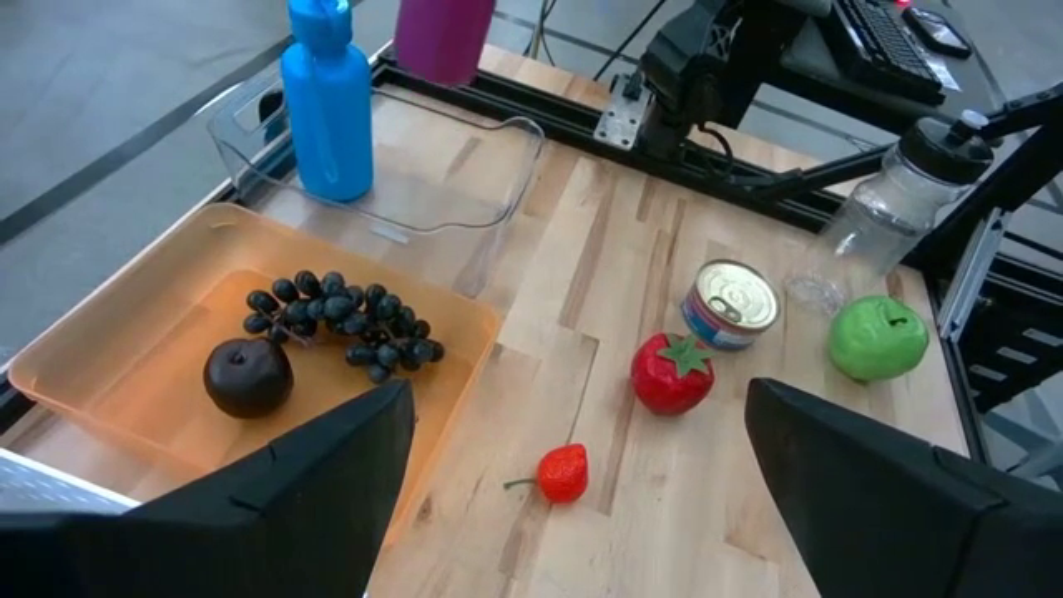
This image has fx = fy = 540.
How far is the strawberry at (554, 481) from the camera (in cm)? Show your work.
Actual span ~ 3.5 cm
Edge pixels: (540, 461), (569, 502)
Apparent span = sqrt((569 - 540)**2 + (502 - 461)**2) = 50 px
Depth = focal length * actual span / apparent span = 540 * 3.5 / 50 = 37.8 cm
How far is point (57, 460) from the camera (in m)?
0.347
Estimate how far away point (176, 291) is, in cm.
42.8
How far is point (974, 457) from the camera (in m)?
0.499
